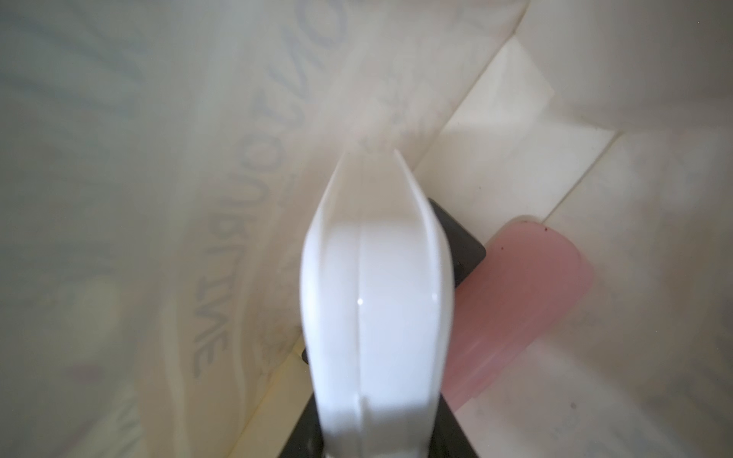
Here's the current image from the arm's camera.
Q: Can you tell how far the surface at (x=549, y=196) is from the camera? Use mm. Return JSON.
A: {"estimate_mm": 180}
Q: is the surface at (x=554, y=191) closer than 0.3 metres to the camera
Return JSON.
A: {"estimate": true}
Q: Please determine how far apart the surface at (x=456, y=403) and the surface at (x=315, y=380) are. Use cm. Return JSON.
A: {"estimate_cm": 17.1}
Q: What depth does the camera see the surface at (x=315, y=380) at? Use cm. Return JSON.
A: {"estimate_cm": 6.4}
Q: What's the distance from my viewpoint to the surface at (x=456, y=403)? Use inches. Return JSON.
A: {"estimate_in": 7.5}
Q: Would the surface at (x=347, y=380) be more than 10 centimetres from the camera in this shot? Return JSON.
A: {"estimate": false}
